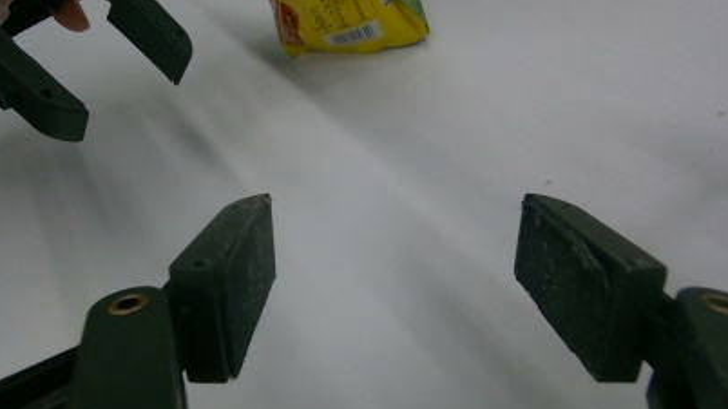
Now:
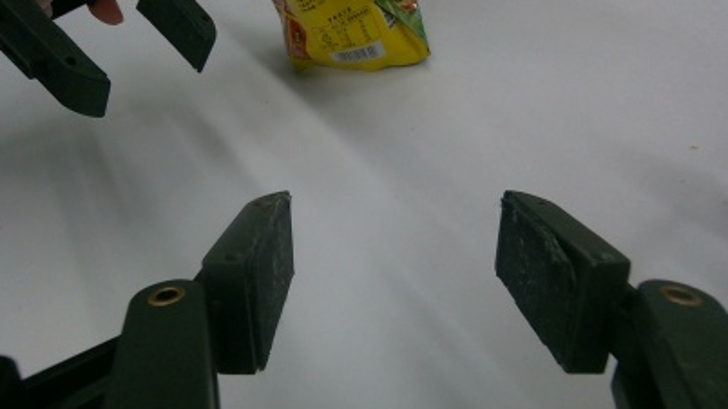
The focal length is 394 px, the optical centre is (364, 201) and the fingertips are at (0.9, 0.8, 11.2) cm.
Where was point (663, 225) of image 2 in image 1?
[692, 198]
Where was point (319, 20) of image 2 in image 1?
[311, 0]
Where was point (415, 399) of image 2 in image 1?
[429, 401]
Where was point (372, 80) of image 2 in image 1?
[369, 63]
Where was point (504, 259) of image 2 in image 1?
[525, 263]
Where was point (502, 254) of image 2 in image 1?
[522, 258]
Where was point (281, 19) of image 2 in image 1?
[271, 3]
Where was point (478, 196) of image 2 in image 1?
[489, 181]
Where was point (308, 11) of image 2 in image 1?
out of view
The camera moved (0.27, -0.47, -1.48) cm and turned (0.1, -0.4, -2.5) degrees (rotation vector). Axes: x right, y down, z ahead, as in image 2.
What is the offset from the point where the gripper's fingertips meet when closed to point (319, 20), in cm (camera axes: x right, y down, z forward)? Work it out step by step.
In image 1: (311, 0)
Lens distortion: small
Without the rotation = (311, 0) rotated by (-0.1, 0.4, 2.5) degrees = (323, -1)
Parallax in y = -1 - 20 = -21 px
Pixels from centre = -1 - 201 = -202 px
Depth = (focal length × move down - pixels from centre × move ahead) / parallax = (394 × (-0.47) - (-202) × (-1.48)) / (-21) = (-185.18 - 298.96) / (-21) = -484.14 / (-21) = 23.1 cm
Right of the camera = (x - centre x) × depth / focal length = (319 - 364) × 23.1 / 394 = -2.6 cm
Down from the camera = (y - centre y) × depth / focal length = (20 - 201) × 23.1 / 394 = -10.6 cm
From the fingertips = (right, down, depth) - fingertips = (-2.6, -10.6, 23.1) - (0.9, 0.8, 11.2) = (-3.5, -11.4, 11.9) cm
Between the fingers? no
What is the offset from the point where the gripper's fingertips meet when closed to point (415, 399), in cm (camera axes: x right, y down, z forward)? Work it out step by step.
In image 1: (429, 401)
Lens distortion: small
Without the rotation = (429, 401) rotated by (-0.1, 0.4, 2.5) degrees = (423, 405)
Parallax in x = 423 - 415 = 8 px, too small to triangulate
Estimated depth ≈ 14.7 cm
Right of the camera = (x - centre x) × depth / focal length = (415 - 364) × 14.7 / 394 = 1.9 cm
Down from the camera = (y - centre y) × depth / focal length = (399 - 201) × 14.7 / 394 = 7.4 cm
From the fingertips = (right, down, depth) - fingertips = (1.9, 7.4, 14.7) - (0.9, 0.8, 11.2) = (1.0, 6.6, 3.5) cm
Between the fingers? no
